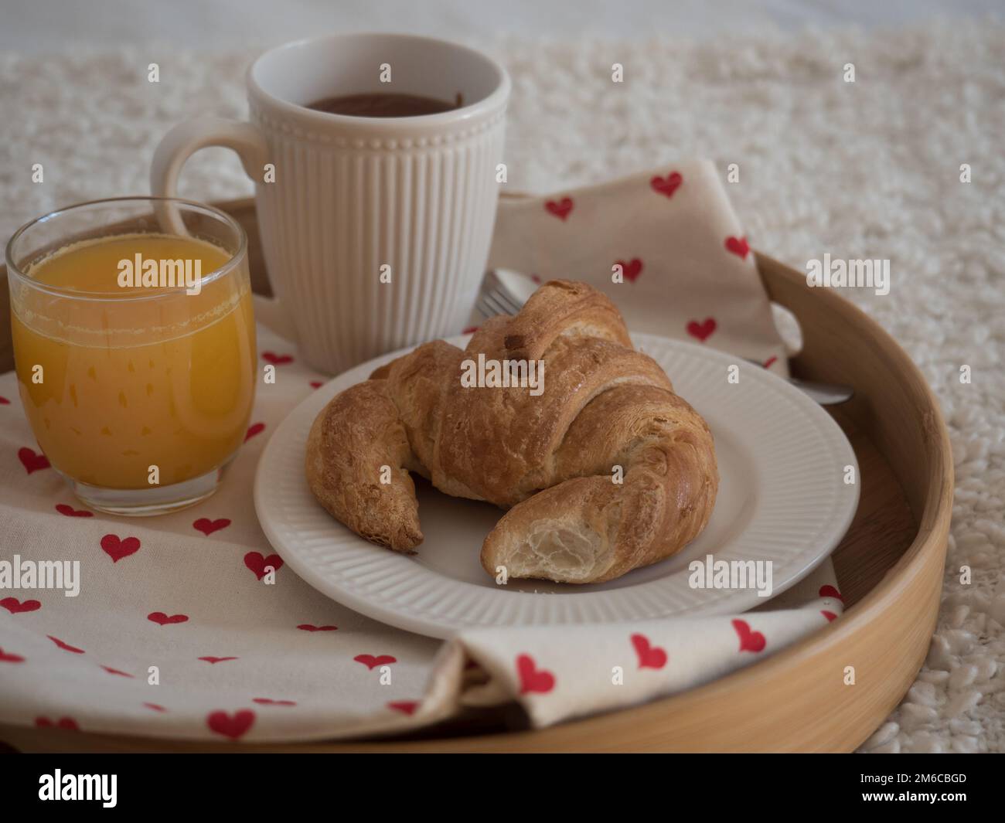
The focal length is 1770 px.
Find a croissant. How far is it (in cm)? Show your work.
Location: (526, 443)
Edge pixels: (310, 434), (713, 452)
Size in pixels = sqrt((713 - 310)^2 + (452 - 434)^2) = 403 px
True size: about 12.5 cm
Depth = focal length * true size / size in pixels = 1770 * 12.5 / 403 = 54.9 cm
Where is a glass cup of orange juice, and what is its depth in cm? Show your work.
Location: (134, 348)
Edge pixels: (119, 200), (151, 514)
Size in pixels = sqrt((151 - 119)^2 + (514 - 200)^2) = 316 px
True size: about 10.1 cm
Depth = focal length * true size / size in pixels = 1770 * 10.1 / 316 = 56.6 cm
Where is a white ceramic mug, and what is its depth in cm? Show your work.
Location: (365, 188)
Edge pixels: (347, 34), (383, 351)
Size in pixels = sqrt((383 - 347)^2 + (351 - 34)^2) = 319 px
True size: about 11.4 cm
Depth = focal length * true size / size in pixels = 1770 * 11.4 / 319 = 63.3 cm
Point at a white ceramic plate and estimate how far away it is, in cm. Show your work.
Location: (451, 576)
Edge pixels: (284, 556), (857, 471)
Size in pixels = sqrt((857 - 284)^2 + (556 - 471)^2) = 579 px
True size: about 18.0 cm
Depth = focal length * true size / size in pixels = 1770 * 18.0 / 579 = 55.0 cm
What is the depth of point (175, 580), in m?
0.55
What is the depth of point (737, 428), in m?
0.60
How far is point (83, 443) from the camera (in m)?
0.56
